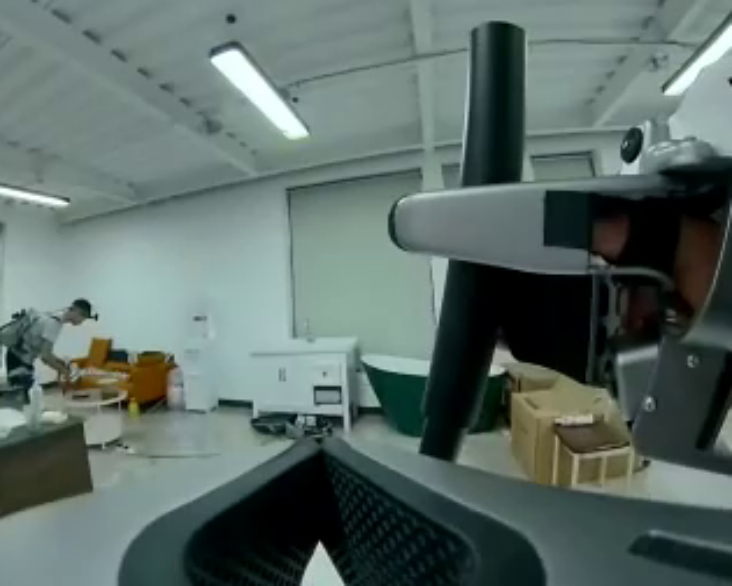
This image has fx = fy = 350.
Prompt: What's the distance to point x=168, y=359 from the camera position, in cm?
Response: 389.8

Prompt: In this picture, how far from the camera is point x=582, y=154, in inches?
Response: 131.9

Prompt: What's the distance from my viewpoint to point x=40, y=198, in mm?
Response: 2838

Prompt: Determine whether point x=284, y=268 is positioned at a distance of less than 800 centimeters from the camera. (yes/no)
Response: Yes.

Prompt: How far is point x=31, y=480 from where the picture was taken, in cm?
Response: 91.3

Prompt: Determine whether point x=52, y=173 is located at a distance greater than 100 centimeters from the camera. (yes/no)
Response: Yes.

